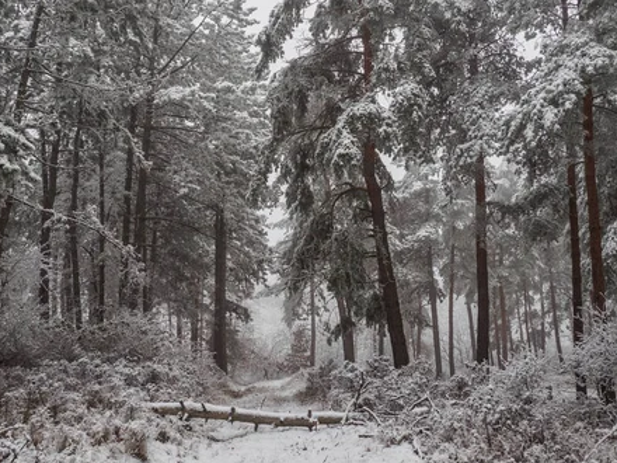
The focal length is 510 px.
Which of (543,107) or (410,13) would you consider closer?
(543,107)

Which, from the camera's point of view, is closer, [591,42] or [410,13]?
[591,42]

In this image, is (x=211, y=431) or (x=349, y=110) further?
(x=349, y=110)

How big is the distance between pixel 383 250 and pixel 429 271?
15.3 m

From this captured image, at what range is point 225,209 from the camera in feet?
65.5

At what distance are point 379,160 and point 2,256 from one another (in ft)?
31.1

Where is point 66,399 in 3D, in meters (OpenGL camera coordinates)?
(-4.06, -2.81, -8.25)

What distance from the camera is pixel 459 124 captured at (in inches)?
533

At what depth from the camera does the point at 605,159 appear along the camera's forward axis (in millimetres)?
12774

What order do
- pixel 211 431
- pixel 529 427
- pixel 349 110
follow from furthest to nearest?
pixel 349 110, pixel 211 431, pixel 529 427

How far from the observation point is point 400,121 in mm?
11494

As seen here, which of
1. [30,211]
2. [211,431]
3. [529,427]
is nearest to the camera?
[529,427]

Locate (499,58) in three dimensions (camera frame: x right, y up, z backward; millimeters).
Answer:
(5188, 4720, -14077)

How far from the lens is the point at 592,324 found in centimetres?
1011

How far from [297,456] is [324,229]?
6.58 m

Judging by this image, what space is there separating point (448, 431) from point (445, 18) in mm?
9869

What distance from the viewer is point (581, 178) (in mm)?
15381

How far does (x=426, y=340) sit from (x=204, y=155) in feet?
145

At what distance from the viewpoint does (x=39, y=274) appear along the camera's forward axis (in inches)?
481

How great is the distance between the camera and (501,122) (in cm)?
1113

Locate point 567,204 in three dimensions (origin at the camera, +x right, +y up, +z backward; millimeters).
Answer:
(7456, 795, -15084)

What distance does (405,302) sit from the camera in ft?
83.4

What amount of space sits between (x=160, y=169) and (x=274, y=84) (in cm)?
778
